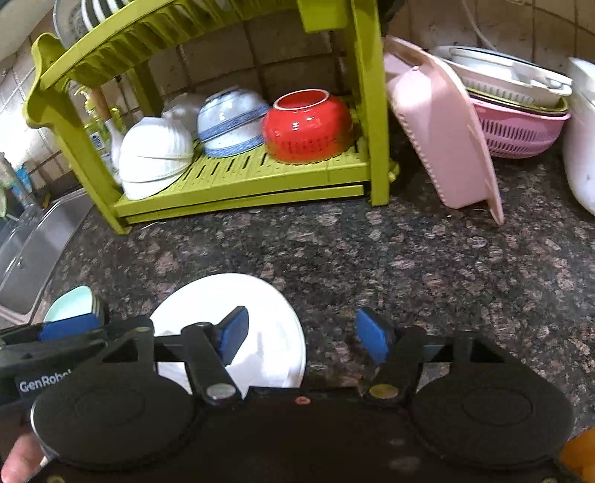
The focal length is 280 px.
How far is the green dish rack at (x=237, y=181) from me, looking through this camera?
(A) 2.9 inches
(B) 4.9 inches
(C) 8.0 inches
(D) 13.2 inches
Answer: D
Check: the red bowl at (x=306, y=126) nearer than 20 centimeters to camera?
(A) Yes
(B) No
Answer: B
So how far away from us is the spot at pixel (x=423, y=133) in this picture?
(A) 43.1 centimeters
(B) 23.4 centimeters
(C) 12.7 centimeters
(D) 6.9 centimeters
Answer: B
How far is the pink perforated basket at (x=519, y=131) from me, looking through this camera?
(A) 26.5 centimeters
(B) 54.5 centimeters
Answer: A
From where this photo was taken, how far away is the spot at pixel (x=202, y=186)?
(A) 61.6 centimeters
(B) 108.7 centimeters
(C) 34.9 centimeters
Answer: C
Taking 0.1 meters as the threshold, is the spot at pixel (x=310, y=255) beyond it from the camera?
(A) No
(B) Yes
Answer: B
